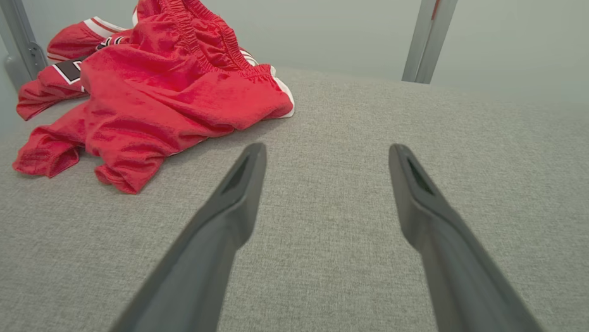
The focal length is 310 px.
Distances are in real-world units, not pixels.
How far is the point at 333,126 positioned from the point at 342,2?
0.46 meters

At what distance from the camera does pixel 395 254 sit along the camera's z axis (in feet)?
0.70

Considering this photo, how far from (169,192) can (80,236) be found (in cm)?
6.2

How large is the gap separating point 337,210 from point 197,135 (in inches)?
5.42

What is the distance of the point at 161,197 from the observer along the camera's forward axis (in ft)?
0.81

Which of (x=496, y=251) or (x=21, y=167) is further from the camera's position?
(x=21, y=167)

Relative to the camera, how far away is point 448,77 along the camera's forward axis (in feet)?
2.39

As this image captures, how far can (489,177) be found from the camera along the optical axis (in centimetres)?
27.2

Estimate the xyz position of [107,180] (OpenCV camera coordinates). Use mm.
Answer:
(-145, 11, 251)

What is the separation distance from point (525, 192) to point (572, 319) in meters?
0.11

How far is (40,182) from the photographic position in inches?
10.18

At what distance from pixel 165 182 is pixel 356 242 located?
0.16 m

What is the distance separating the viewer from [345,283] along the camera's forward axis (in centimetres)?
20.0

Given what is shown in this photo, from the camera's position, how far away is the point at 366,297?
19.4cm

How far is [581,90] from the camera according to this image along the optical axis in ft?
2.28

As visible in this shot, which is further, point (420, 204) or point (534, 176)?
point (534, 176)

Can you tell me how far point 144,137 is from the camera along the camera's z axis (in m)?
0.25

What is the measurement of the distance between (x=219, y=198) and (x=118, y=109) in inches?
7.88

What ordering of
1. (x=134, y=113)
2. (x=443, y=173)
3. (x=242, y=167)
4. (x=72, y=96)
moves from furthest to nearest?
(x=72, y=96) → (x=443, y=173) → (x=134, y=113) → (x=242, y=167)

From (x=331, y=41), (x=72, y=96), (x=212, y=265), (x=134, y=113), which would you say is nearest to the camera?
(x=212, y=265)

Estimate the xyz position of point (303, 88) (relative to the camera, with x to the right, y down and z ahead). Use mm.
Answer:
(13, -102, 399)

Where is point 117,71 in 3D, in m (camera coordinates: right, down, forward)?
(-0.163, -0.088, 0.288)

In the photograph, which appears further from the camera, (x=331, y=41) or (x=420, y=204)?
(x=331, y=41)
